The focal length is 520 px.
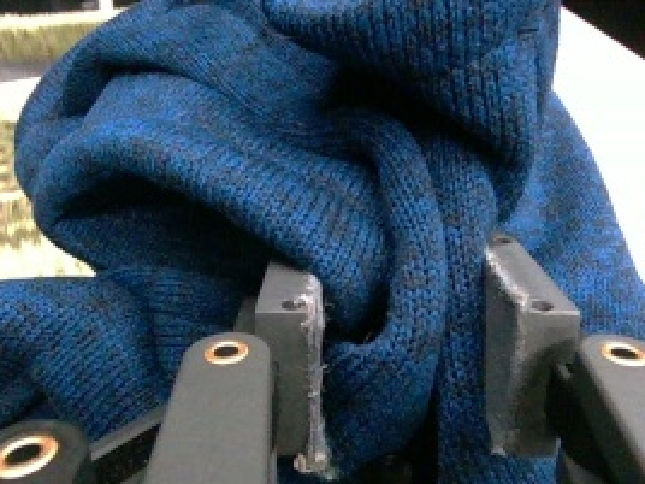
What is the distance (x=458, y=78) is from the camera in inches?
3.40

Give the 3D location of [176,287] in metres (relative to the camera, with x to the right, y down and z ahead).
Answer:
(-0.030, 0.009, 0.110)

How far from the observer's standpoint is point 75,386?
0.092m

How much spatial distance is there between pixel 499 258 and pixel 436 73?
0.033 m

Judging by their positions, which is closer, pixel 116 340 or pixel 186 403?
pixel 186 403

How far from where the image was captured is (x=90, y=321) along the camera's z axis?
0.313ft

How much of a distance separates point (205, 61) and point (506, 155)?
6.7cm

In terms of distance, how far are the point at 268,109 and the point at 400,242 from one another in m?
0.041

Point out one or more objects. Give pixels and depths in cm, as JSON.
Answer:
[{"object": "garment", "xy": [367, 189], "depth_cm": 9.6}]

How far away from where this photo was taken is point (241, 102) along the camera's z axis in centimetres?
10.9

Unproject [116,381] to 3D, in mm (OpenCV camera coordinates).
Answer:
(-36, 24, 93)

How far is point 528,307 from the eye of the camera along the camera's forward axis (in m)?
0.076

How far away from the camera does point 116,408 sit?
9.2 cm

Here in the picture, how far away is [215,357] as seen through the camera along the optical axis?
7.1 cm

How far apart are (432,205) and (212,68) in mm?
58

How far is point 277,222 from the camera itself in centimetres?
8.9

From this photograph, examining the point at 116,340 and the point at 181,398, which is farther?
the point at 116,340

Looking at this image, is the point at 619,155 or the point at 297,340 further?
the point at 619,155
